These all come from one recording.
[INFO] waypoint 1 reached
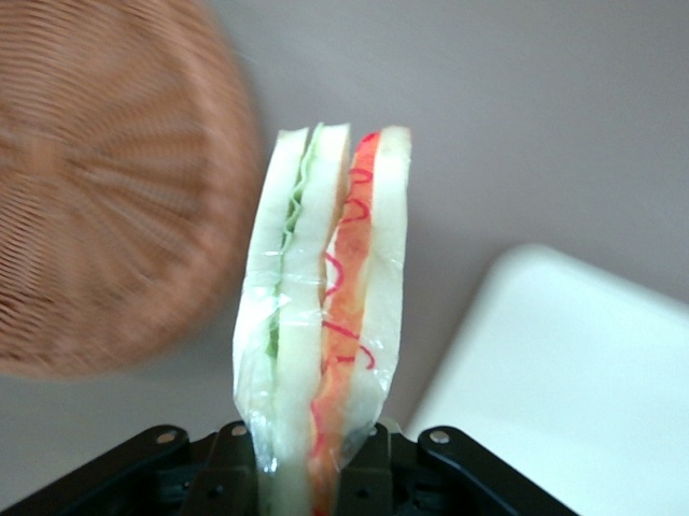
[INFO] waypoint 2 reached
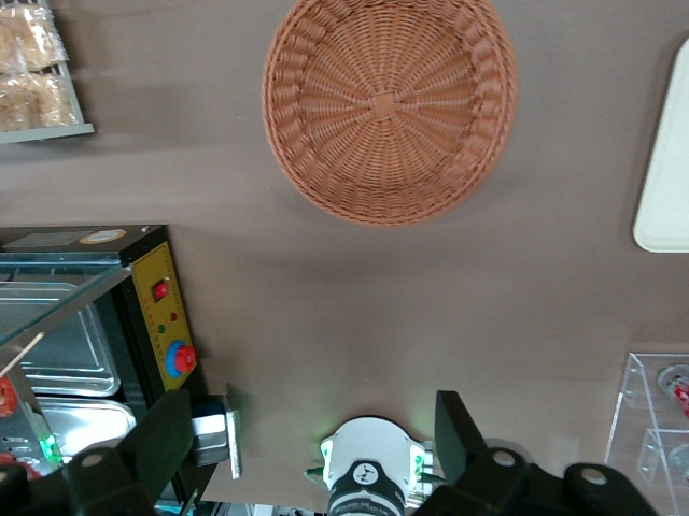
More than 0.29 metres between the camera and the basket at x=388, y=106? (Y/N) Y
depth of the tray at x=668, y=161 Looks like 0.511 metres.
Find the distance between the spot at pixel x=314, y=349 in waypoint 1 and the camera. 0.106 metres.
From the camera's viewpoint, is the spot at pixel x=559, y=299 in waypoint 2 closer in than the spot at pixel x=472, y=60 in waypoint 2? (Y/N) N
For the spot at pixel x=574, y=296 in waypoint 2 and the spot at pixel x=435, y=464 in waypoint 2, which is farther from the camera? Looks like the spot at pixel x=435, y=464 in waypoint 2.
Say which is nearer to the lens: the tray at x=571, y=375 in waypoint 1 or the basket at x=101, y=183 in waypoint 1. The basket is closer.
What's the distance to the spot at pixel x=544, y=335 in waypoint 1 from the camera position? Close to 0.333 metres.
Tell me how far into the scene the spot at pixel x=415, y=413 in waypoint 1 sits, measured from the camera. Its depth is about 0.353 metres.
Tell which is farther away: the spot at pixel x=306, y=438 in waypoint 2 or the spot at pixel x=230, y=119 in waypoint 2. The spot at pixel x=306, y=438 in waypoint 2 is more distant.
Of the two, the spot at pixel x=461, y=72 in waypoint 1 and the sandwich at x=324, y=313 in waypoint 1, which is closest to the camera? The sandwich at x=324, y=313 in waypoint 1 is nearer.
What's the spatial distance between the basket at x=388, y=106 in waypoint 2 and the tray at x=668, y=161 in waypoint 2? approx 0.351 metres
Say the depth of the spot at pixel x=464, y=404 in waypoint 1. 0.350 metres.
